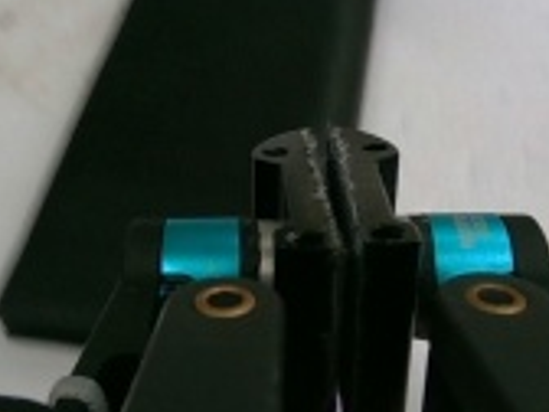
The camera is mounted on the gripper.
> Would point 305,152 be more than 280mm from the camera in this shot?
No.
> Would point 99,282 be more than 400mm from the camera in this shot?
No.
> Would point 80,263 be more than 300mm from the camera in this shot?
No.
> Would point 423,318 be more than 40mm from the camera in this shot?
Yes.
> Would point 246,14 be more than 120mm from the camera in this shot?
Yes.
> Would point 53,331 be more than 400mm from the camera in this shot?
No.
